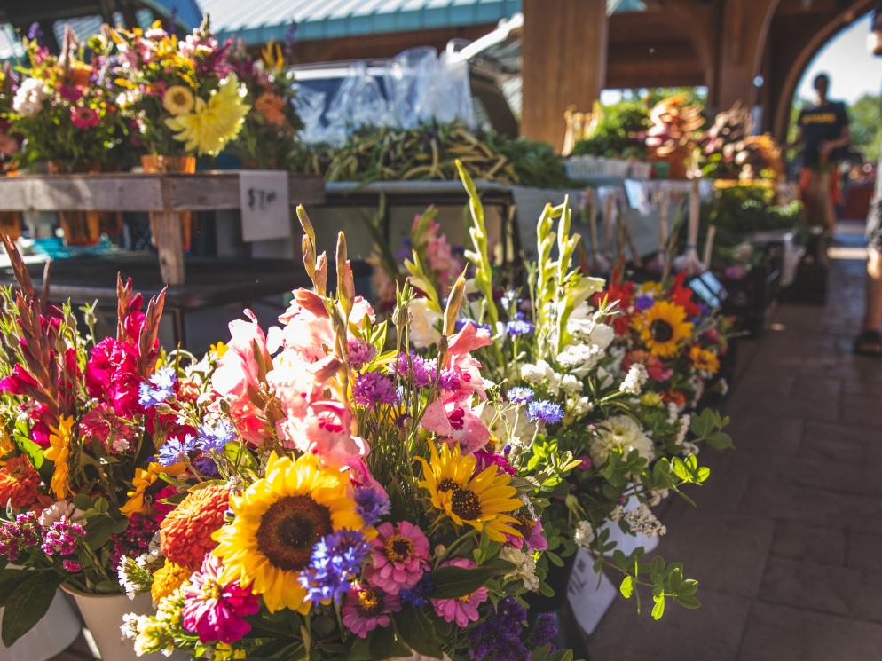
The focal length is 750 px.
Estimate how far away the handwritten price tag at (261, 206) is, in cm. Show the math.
Endpoints: (265, 170), (265, 240)
Real size ~ 22.7 cm
Apparent size = 240 - 170 = 70 px
Distance from the camera = focal length * real size / apparent size = 750 * 22.7 / 70 = 243.2 cm
